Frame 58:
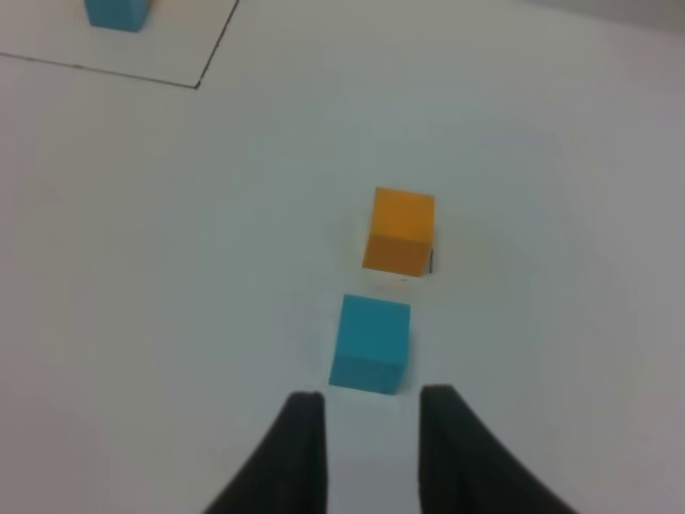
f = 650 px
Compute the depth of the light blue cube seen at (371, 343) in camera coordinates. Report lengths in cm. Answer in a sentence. The light blue cube seen at (371, 343) lies at roughly 36.1 cm from the camera.
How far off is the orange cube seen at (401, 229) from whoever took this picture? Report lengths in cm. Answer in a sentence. From the lens, the orange cube seen at (401, 229) is about 41.0 cm away.
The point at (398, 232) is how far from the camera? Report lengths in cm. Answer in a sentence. The point at (398, 232) is at a depth of 40.8 cm.
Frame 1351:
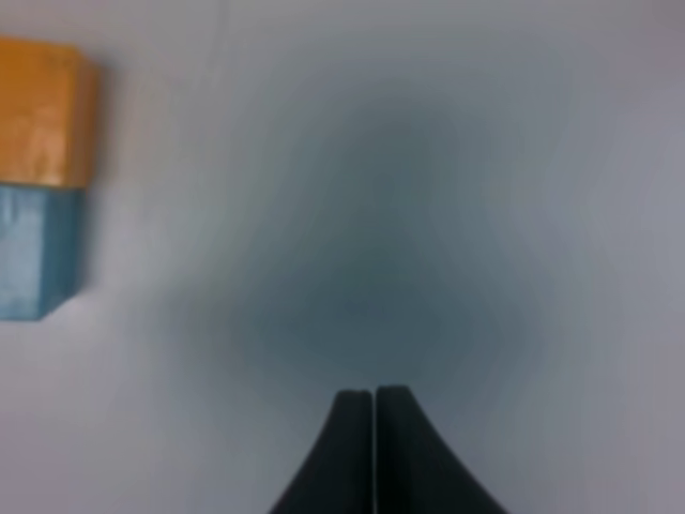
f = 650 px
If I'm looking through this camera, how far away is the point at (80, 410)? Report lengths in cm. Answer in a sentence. From the lens, the point at (80, 410) is about 23.1 cm away.
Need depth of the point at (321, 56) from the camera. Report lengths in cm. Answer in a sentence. The photo places the point at (321, 56) at a depth of 23.4 cm.
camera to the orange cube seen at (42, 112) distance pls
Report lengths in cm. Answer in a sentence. As far as I can tell, the orange cube seen at (42, 112) is 18.8 cm from the camera.
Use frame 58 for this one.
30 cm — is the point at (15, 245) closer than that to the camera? No.
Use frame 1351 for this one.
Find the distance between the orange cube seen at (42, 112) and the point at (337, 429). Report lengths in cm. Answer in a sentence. The 3D distance between the orange cube seen at (42, 112) and the point at (337, 429) comes to 14.0 cm.
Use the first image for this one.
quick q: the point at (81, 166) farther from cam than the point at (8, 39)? No.
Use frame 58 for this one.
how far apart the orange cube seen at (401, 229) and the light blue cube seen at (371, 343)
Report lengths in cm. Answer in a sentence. The distance from the orange cube seen at (401, 229) to the light blue cube seen at (371, 343) is 8.4 cm.
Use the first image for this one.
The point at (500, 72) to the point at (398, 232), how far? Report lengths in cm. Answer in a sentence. Taking depth into account, the point at (500, 72) and the point at (398, 232) are 25.1 cm apart.
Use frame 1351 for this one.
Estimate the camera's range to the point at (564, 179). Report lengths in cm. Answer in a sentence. The depth of the point at (564, 179) is 25.4 cm.
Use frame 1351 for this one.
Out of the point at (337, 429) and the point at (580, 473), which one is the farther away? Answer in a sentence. Given the point at (337, 429) and the point at (580, 473), the farther one from the lens is the point at (580, 473).
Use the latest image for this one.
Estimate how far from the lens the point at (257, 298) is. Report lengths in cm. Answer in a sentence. From the lens, the point at (257, 298) is about 23.8 cm away.
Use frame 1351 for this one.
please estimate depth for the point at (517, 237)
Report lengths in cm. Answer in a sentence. The point at (517, 237) appears at a camera distance of 25.2 cm.
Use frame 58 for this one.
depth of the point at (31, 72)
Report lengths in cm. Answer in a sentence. The point at (31, 72) is at a depth of 50.7 cm.
